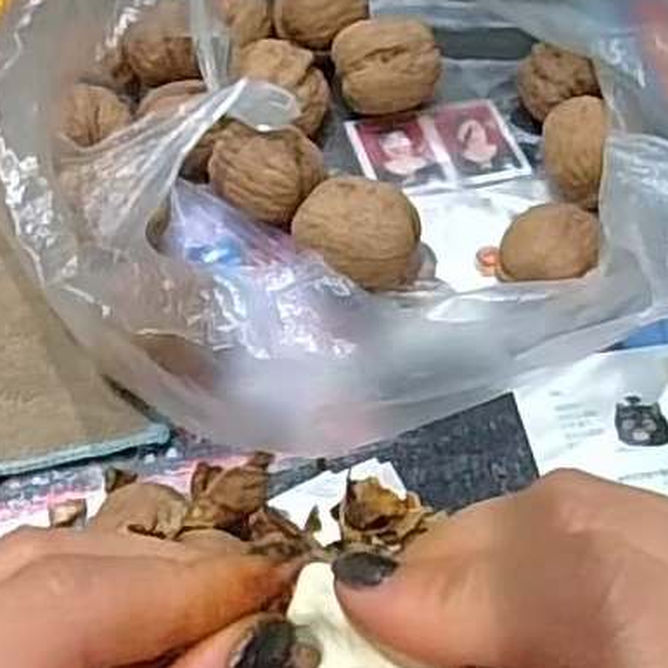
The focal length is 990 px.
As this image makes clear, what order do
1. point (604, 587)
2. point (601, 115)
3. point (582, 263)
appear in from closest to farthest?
point (604, 587), point (582, 263), point (601, 115)

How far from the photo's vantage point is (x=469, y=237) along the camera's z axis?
0.357 m

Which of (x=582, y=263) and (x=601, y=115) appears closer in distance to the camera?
(x=582, y=263)

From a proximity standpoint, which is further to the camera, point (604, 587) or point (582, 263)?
point (582, 263)

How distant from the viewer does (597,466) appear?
30.4 cm

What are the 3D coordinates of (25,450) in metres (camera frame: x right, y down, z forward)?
(-0.088, 0.032, 0.295)

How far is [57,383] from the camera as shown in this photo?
30.8cm

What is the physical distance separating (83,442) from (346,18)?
0.194 m

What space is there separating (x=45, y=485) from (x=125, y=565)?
6.47 inches

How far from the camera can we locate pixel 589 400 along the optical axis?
31.8 cm

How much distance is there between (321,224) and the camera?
31.3 cm

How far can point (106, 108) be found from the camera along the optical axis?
0.344 m

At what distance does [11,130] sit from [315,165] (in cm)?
10.8

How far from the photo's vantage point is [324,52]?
38.6 centimetres

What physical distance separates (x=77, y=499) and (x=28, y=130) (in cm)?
10.4

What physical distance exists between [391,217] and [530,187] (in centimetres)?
8.3

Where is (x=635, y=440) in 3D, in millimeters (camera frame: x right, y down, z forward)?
(95, 33, 310)

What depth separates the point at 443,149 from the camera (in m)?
0.382

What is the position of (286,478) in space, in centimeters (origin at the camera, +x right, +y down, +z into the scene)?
(-1.4, 4.2, 30.2)

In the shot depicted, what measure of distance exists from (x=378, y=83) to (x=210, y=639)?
0.270 metres

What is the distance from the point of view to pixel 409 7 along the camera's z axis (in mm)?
415

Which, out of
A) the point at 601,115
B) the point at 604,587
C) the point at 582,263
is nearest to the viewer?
the point at 604,587
